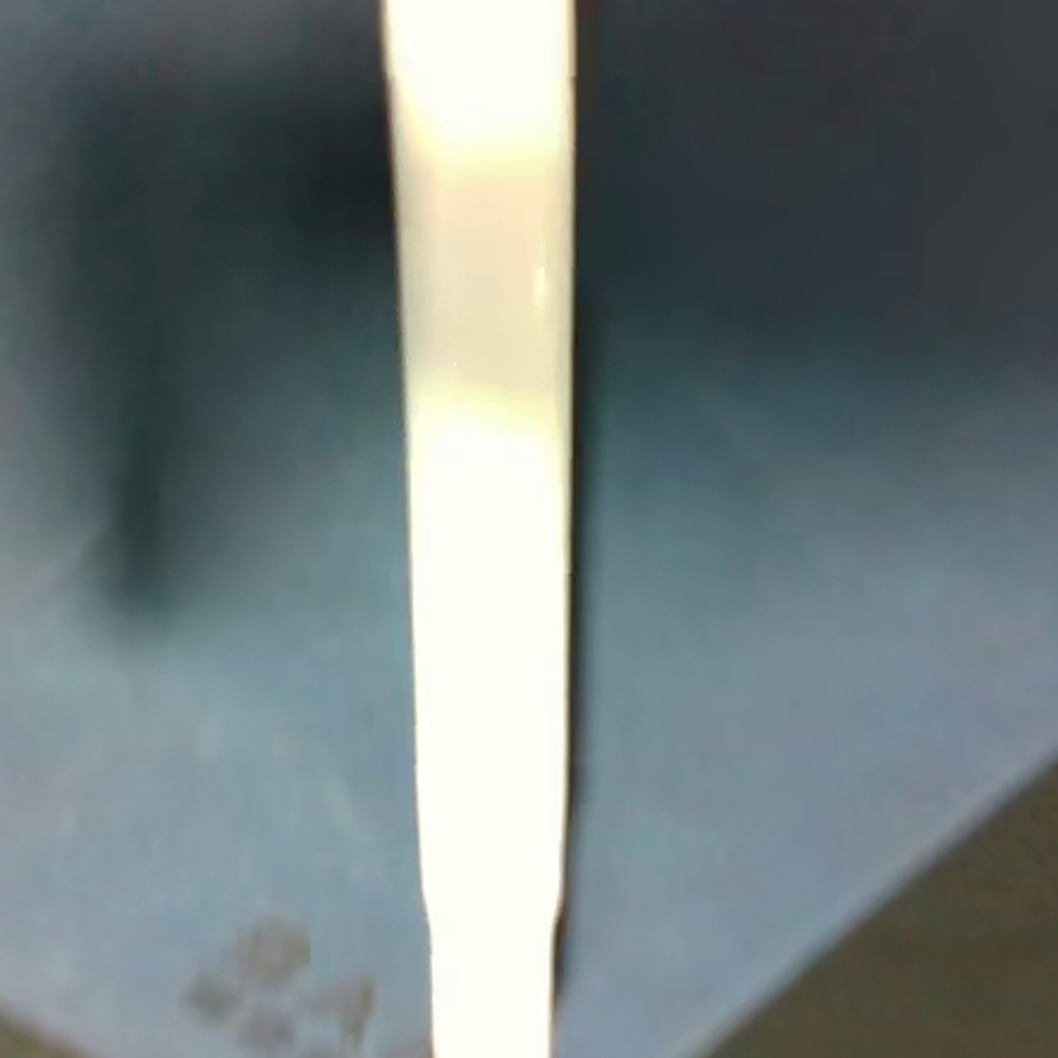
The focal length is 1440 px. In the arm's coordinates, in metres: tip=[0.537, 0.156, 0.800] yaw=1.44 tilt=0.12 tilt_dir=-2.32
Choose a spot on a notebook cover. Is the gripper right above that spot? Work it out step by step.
Notebook cover: pixel (60, 478)
Spot straight below the gripper: (536, 761)
Error right in the image ≈ -0.048 m
Error up in the image ≈ 0.031 m
Image right, in the arm's axes = (cos(yaw), sin(yaw)) = (cos(1.44), sin(1.44)) = (0.130, 0.991)
Image up, in the arm's axes = (-sin(yaw), cos(yaw)) = (-0.991, 0.130)
Move = error right · image right + error up · image up = -0.048 · (0.130, 0.991) + 0.031 · (-0.991, 0.130) = (-0.037, -0.044) m
Target = tip + move = (0.537, 0.156) + (-0.037, -0.044) = (0.500, 0.112) m
Distance to move = √((-0.037)² + (-0.044)²) = 0.057 m
Lined up (within 0.02 m)? 0.057 ≥ 0.02, so no
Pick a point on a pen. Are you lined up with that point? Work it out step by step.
Pen: pixel (488, 600)
Spot straight below the gripper: (536, 761)
Error right in the image ≈ -0.005 m
Error up in the image ≈ 0.020 m
Image right, in the arm's axes = (cos(yaw), sin(yaw)) = (cos(1.44), sin(1.44)) = (0.130, 0.991)
Image up, in the arm's axes = (-sin(yaw), cos(yaw)) = (-0.991, 0.130)
Move = error right · image right + error up · image up = -0.005 · (0.130, 0.991) + 0.020 · (-0.991, 0.130) = (-0.020, -0.002) m
Target = tip + move = (0.537, 0.156) + (-0.020, -0.002) = (0.517, 0.154) m
Distance to move = √((-0.020)² + (-0.002)²) = 0.02010 m
Lined up (within 0.02 m)? 0.02010 ≥ 0.02, so no
